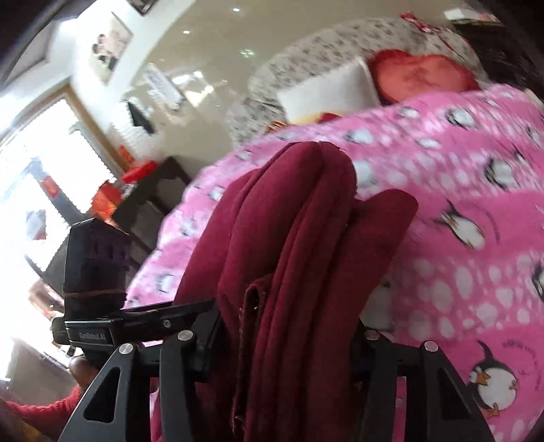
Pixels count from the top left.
<question>Can you tell how far point (311, 321) is from the camera, in mm? Use a full sentence.</question>
<answer>The range from the camera to point (311, 321) is 78 mm.</answer>
<question>Can you tell how far point (157, 153) is from the camera, in mm? Use a full sentence.</question>
<answer>The range from the camera to point (157, 153) is 1780 mm.</answer>
<question>Can you tell how far point (325, 224) is from the camera, in mm? Use a full sentence.</question>
<answer>The range from the camera to point (325, 224) is 89 mm.</answer>
<question>Can you tell how far point (444, 325) is from the camera, in mm? Use a full sentence.</question>
<answer>The range from the camera to point (444, 325) is 103 mm.</answer>
<question>Can you tell how far point (266, 351) is from the camera, in mm? Use a full sentence.</question>
<answer>The range from the camera to point (266, 351) is 72 mm.</answer>
<question>Can you tell how far point (174, 139) is from the camera, in mm? Use a full sentence.</question>
<answer>The range from the camera to point (174, 139) is 1585 mm.</answer>
<question>How far does point (290, 268) lie from the point of view of this shot, in mm? Use a full sentence.</question>
<answer>The depth at point (290, 268) is 80 mm.</answer>
<question>How much is the distance from point (311, 321) to point (290, 268), in mm? Tell me briefly.</question>
<answer>Straight-line distance, point (311, 321) to point (290, 268): 23 mm.</answer>
